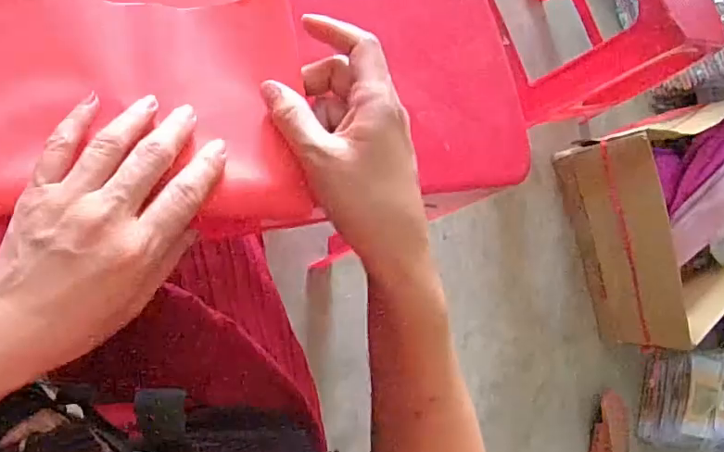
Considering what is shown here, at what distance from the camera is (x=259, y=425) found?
0.42m

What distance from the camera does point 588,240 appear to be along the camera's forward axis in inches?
45.64

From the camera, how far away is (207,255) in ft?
1.50

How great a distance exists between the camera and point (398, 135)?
0.30 meters

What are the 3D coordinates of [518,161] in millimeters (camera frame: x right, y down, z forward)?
(130, -54, 456)

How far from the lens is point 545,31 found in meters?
1.37

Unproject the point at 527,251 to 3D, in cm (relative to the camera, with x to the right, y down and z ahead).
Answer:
(33.9, 4.0, 113.2)

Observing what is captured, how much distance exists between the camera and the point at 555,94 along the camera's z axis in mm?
1026

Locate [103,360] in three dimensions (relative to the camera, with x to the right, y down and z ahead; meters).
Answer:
(-0.172, 0.090, 0.348)

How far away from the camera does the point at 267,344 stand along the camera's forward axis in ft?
1.50

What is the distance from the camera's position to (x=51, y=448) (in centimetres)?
25.4

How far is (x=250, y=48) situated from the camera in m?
0.34
